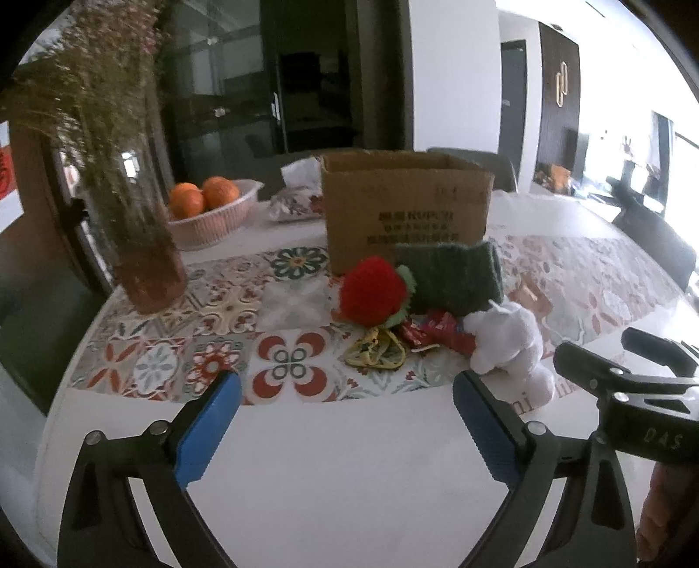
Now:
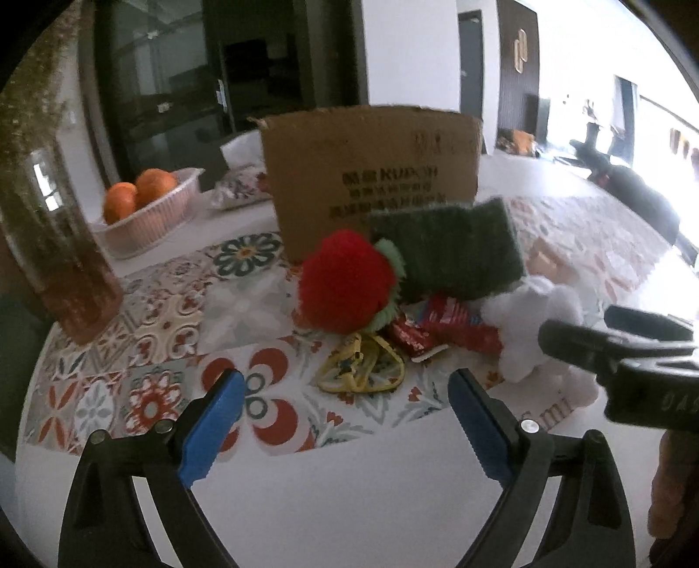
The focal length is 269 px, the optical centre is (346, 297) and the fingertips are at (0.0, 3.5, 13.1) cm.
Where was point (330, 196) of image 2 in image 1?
[368, 228]
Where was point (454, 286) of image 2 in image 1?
[450, 303]
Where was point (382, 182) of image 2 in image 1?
[408, 221]
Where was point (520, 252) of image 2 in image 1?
[501, 284]
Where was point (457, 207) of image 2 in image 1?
[458, 247]
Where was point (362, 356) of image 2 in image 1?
[377, 342]
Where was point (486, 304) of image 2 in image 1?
[467, 317]
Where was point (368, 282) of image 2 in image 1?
[387, 294]
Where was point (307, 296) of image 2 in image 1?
[344, 300]
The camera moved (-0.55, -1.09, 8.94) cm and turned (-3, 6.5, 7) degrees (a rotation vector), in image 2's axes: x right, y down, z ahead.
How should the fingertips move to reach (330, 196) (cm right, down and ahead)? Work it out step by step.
Match in image 1: (368, 228)
Lens distortion: too large to triangulate
Estimated depth ≈ 24.5 cm
Right of the camera ≈ -1.5 cm
Down from the camera ≈ -9.6 cm
From the fingertips = (right, down, depth) - fingertips = (-1.5, -9.6, 24.5) - (0.0, 3.5, 13.1) = (-1.5, -13.1, 11.4) cm
Between the fingers? no
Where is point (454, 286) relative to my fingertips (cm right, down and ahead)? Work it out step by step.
Match in image 1: (450, 303)
Lens distortion: small
With the camera's turn undone = (450, 303) rotated by (3, -6.5, -7) degrees = (416, 279)
Disparity in x = 416 - 454 = -38 px
Pixels from centre = 416 - 346 = 70 px
Depth = (focal length · move right - pixels from centre · move ahead) / disparity = (269 · (-0.55) - 70 · 8.94) / (-38) = (-147.95 - 625.8) / (-38) = -773.75 / (-38) = 20.4 cm
Right of the camera ≈ 8.7 cm
Down from the camera ≈ -0.9 cm
From the fingertips = (right, down, depth) - fingertips = (8.7, -0.9, 20.4) - (0.0, 3.5, 13.1) = (8.7, -4.4, 7.3) cm
Between the fingers? no
